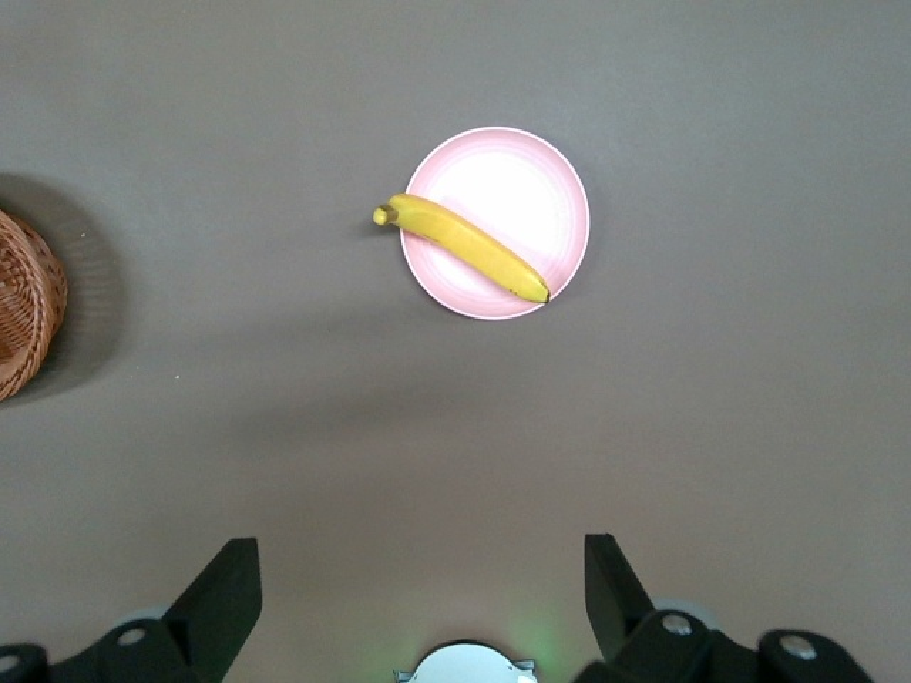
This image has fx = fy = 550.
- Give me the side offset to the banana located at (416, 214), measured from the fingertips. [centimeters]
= 2.7 left
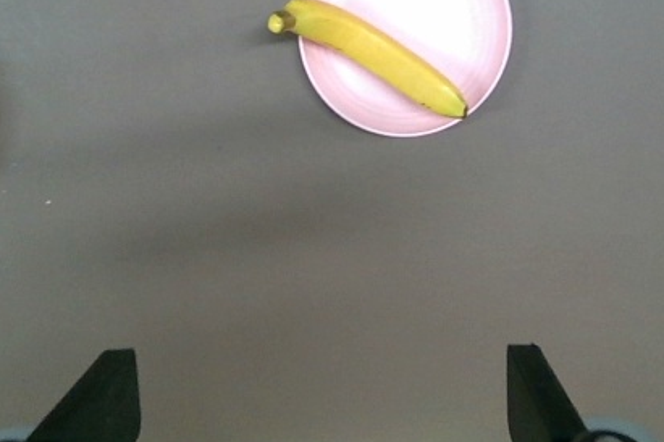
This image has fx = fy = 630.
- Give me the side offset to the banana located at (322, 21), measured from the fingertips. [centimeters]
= 2.2 left
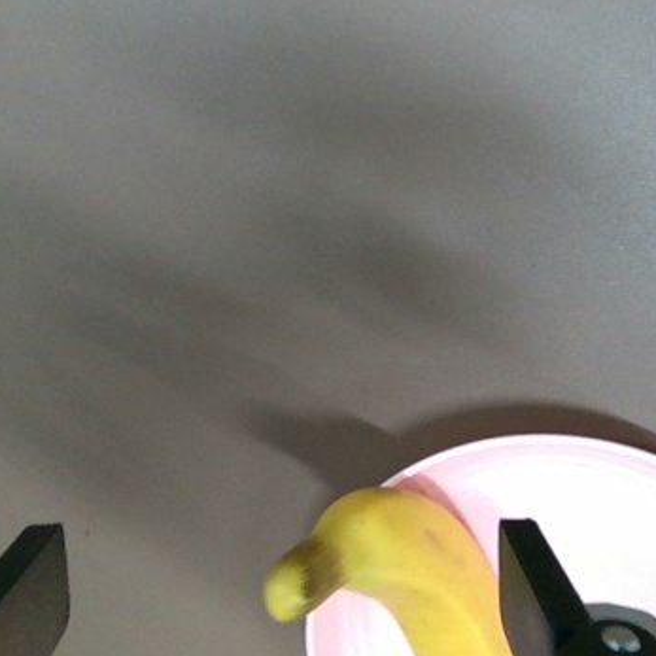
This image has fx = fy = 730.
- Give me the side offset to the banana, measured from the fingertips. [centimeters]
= 3.1 right
